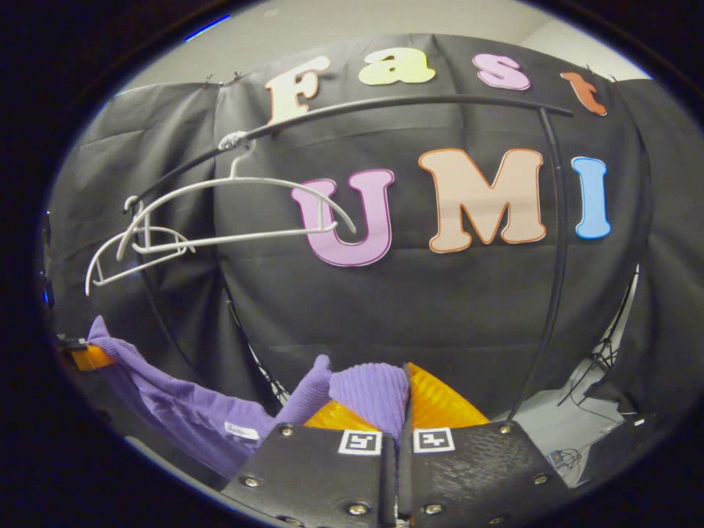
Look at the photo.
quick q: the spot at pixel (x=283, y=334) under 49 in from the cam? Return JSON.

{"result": true}

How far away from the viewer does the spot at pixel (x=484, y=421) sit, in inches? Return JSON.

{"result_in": 2.5}

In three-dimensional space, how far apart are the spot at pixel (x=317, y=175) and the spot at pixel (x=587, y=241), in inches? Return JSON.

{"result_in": 33.1}

